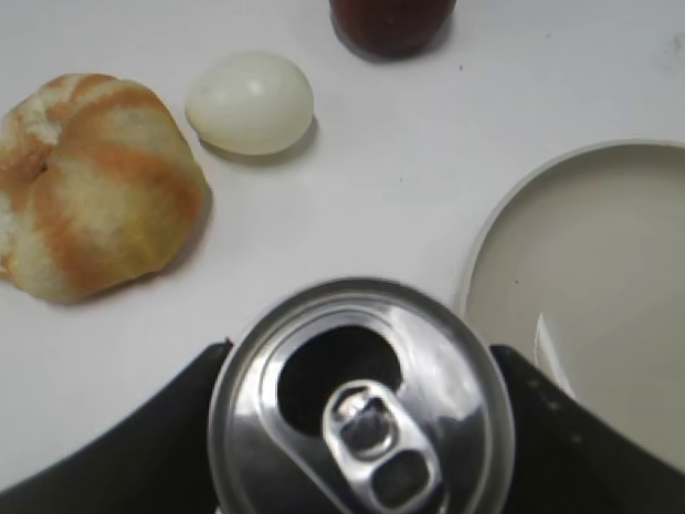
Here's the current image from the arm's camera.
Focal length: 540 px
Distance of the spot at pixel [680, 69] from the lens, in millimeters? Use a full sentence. In camera coordinates, the spot at pixel [680, 69] has a depth of 315 millimeters.
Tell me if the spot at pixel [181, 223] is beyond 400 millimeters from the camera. no
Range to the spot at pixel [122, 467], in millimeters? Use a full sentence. The spot at pixel [122, 467] has a depth from the camera of 75 millimeters.
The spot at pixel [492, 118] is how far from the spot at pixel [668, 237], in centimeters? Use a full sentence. The 3D distance between the spot at pixel [668, 237] and the spot at pixel [492, 118] comes to 10.3 centimeters.
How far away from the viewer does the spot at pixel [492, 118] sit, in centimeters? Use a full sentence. The spot at pixel [492, 118] lies at roughly 28.7 centimeters from the camera.
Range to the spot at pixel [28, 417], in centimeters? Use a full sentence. The distance between the lens and the spot at pixel [28, 417] is 20.8 centimeters.
